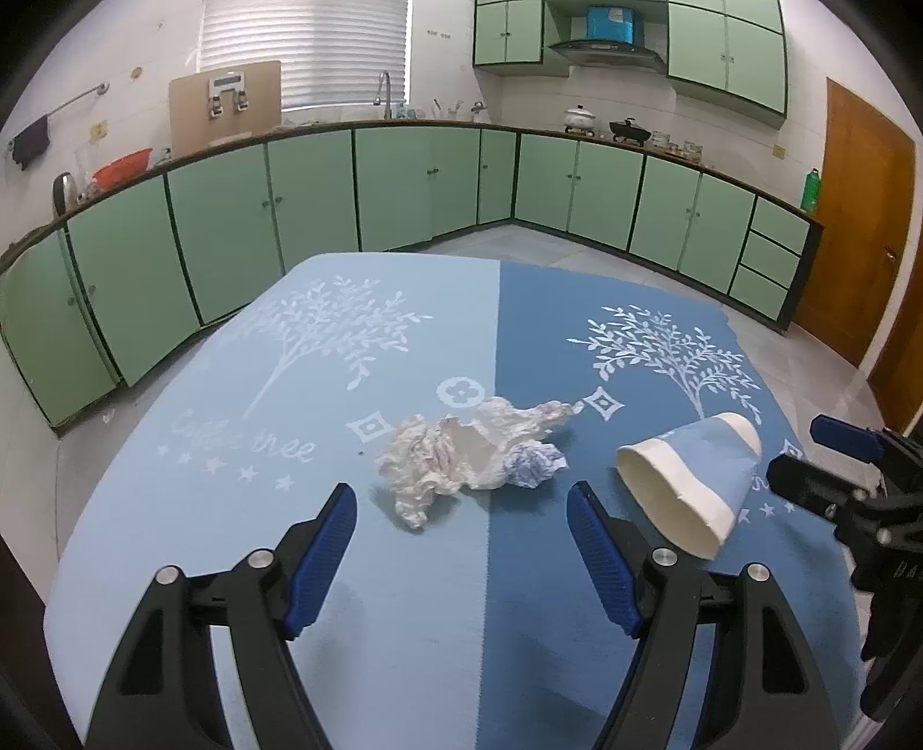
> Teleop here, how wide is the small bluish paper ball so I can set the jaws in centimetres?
Best guess: 3.2 cm.
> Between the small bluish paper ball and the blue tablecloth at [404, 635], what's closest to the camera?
The blue tablecloth, I think.
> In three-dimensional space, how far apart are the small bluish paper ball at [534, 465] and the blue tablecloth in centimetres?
Around 10.4 cm.
